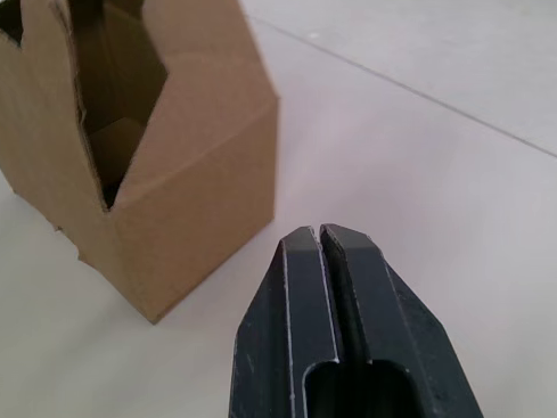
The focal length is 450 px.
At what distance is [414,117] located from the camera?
23.3 centimetres

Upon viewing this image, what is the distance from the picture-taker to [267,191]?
17.5 centimetres

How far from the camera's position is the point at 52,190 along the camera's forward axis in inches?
6.04

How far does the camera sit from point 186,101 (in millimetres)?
128

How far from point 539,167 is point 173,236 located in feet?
0.57

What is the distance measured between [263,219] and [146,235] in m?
0.06

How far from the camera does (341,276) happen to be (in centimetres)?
7.2

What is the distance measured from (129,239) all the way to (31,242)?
2.82 inches

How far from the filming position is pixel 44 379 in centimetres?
13.9

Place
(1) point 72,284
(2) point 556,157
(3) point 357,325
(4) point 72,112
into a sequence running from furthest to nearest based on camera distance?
(2) point 556,157
(1) point 72,284
(4) point 72,112
(3) point 357,325

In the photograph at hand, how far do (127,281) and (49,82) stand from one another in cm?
6.4

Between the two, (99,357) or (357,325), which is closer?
(357,325)

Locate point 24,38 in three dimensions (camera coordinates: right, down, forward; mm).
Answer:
(-65, -44, 113)

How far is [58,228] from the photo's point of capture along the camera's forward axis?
17.4cm

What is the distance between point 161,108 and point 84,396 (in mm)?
92

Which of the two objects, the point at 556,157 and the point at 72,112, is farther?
the point at 556,157

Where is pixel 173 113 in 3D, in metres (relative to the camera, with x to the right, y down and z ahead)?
(-0.029, -0.027, 0.126)

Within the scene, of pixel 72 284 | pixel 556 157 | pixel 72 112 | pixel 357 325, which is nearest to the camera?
pixel 357 325

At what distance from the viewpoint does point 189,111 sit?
0.424 feet

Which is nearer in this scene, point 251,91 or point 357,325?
point 357,325

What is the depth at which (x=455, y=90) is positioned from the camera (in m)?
0.25

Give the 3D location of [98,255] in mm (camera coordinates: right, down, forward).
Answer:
(-62, 16, 151)

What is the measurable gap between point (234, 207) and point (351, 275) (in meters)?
0.10
